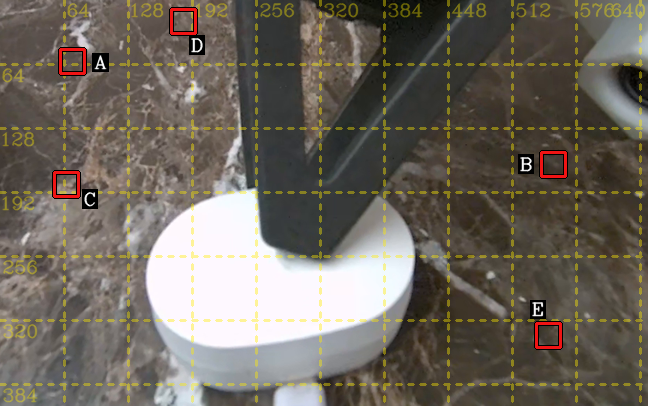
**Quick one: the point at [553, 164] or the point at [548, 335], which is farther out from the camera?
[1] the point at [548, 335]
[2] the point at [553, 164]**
2

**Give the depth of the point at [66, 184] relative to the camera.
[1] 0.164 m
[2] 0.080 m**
1

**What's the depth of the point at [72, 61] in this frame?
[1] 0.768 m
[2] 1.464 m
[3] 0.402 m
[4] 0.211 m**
4

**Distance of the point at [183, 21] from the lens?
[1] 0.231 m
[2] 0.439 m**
1

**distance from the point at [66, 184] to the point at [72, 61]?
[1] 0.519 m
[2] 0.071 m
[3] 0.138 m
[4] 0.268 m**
2

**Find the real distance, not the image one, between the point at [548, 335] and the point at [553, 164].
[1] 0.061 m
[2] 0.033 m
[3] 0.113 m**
1

